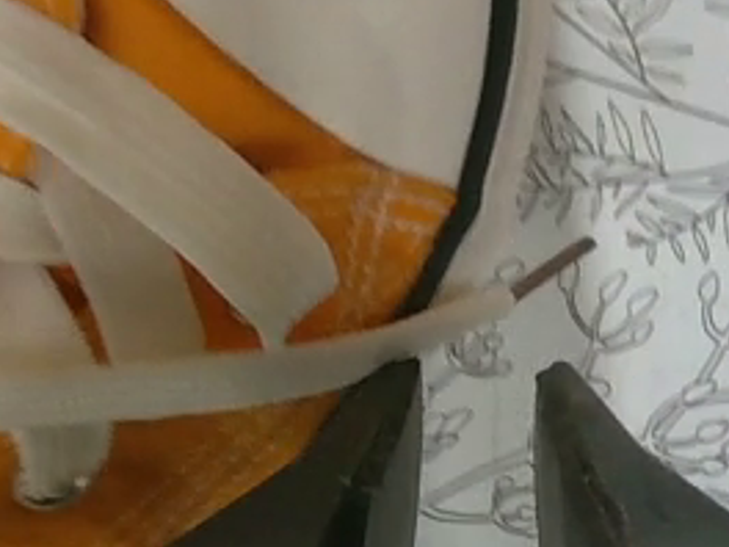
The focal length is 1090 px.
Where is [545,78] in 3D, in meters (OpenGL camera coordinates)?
(0.029, 0.032, -0.173)

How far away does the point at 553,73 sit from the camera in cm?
17.3

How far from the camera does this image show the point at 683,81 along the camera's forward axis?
172 mm

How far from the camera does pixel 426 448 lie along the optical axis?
179 mm

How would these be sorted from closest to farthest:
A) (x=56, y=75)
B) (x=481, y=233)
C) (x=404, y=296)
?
(x=56, y=75)
(x=404, y=296)
(x=481, y=233)

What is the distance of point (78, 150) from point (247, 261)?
21 millimetres

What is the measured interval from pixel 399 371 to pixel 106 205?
41 millimetres

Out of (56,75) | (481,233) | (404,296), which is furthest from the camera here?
(481,233)

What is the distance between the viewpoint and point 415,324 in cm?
14.2

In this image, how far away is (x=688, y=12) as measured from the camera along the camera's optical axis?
6.73 inches

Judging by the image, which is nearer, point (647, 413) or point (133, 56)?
point (133, 56)

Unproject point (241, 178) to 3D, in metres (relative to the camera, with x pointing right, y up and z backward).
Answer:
(-0.013, 0.011, -0.122)

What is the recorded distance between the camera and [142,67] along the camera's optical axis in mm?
127

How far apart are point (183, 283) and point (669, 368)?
0.088 metres

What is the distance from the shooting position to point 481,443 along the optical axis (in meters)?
0.178

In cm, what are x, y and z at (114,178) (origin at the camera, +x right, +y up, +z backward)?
(-2.6, 1.0, -11.8)

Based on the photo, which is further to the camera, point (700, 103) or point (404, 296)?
point (700, 103)

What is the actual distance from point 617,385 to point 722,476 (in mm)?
24

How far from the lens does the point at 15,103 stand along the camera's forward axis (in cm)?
11.7

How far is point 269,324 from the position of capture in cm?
12.7
